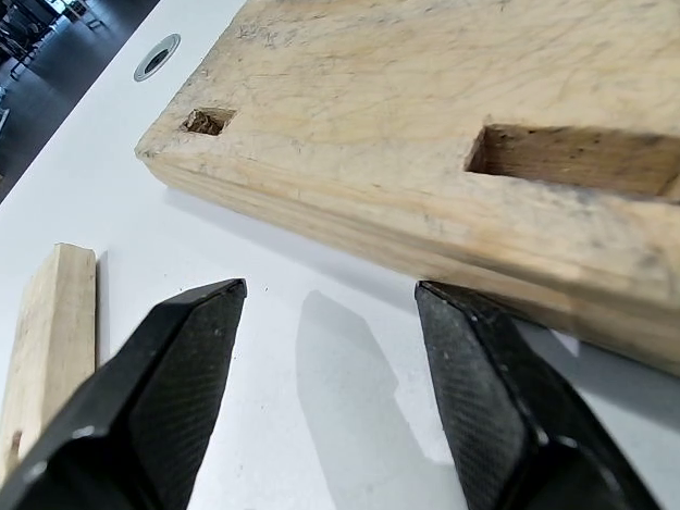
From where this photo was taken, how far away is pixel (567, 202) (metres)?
0.063 meters
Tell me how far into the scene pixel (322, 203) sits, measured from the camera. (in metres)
0.093 meters
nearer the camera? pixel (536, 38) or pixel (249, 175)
pixel (536, 38)
